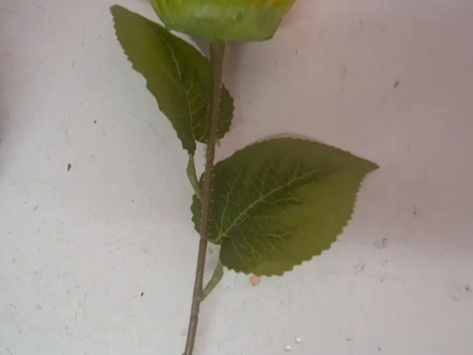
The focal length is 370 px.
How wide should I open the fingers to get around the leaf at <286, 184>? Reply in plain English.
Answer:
The breadth of the leaf at <286, 184> is about 0.066 meters.
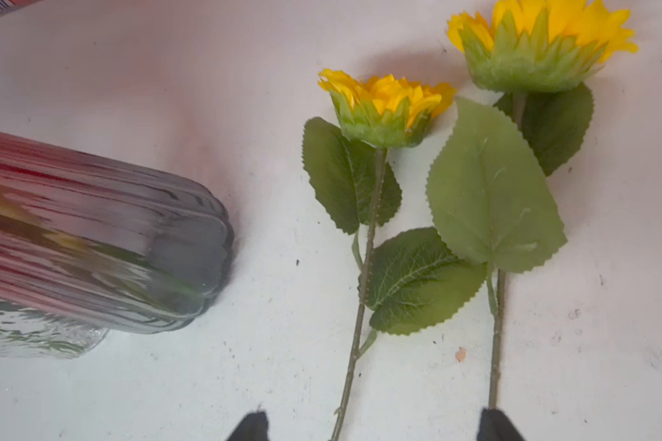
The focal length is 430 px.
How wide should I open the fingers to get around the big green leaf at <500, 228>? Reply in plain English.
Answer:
The breadth of the big green leaf at <500, 228> is about 0.061 meters.
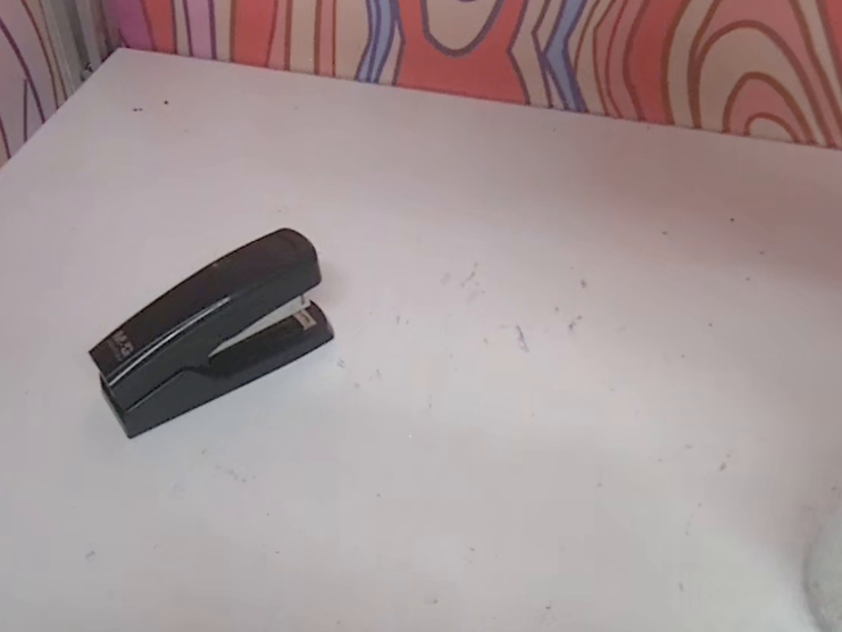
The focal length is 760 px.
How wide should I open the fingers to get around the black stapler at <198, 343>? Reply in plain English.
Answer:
The breadth of the black stapler at <198, 343> is about 0.047 meters.
